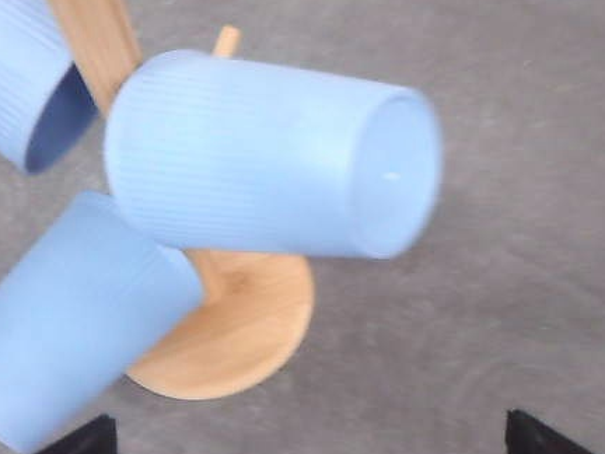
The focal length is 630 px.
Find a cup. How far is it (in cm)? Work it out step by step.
Pixel: (95, 292)
Edges: (7, 276), (119, 374)
Size in the image = √((119 − 7)² + (374 − 276)²) = 149 px
Actual size ≈ 6.6 cm
Depth = focal length × actual size / size in the image = 630 × 6.6 / 149 = 27.9 cm
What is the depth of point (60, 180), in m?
0.499
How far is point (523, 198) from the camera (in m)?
0.484
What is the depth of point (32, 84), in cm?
24.4
